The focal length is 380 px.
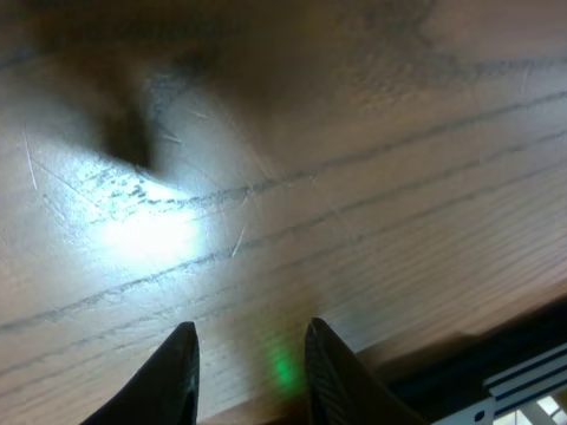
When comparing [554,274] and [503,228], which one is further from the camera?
[554,274]

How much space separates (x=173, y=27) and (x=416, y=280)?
14.8 centimetres

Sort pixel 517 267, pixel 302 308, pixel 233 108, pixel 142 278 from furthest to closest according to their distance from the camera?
1. pixel 517 267
2. pixel 302 308
3. pixel 142 278
4. pixel 233 108

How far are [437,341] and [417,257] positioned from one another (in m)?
0.072

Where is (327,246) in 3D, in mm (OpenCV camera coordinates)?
(17, 13, 153)

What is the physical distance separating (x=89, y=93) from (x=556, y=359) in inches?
10.96

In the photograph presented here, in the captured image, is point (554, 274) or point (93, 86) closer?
point (93, 86)

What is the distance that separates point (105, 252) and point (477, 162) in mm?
142

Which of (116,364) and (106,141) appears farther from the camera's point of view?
(116,364)

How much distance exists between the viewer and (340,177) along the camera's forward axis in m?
0.138

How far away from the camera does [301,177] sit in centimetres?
13.2

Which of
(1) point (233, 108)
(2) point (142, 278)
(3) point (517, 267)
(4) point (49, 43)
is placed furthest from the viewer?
(3) point (517, 267)

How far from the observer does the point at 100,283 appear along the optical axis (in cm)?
12.8

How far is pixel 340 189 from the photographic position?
0.141m

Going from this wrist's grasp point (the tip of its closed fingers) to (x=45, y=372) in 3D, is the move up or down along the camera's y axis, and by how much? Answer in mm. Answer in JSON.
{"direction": "down", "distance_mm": 28}

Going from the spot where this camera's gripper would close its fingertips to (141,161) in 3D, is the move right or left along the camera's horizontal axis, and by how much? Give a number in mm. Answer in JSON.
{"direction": "left", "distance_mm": 33}

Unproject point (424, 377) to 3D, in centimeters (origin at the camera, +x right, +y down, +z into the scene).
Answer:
(8.1, 9.5, 22.8)

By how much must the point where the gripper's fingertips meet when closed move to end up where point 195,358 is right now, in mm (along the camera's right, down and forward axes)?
(-14, 3, 1)

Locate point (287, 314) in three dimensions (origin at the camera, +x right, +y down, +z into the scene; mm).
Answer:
(1, 44, 167)

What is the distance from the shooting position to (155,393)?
64mm

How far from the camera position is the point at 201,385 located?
17.3 cm

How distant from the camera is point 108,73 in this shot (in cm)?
9.5

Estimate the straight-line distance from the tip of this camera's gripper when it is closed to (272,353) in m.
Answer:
0.089

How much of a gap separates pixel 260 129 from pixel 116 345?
0.101 m

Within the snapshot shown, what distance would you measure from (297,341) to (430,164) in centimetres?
9.7

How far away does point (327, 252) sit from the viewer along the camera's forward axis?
0.155m

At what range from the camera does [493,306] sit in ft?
0.712
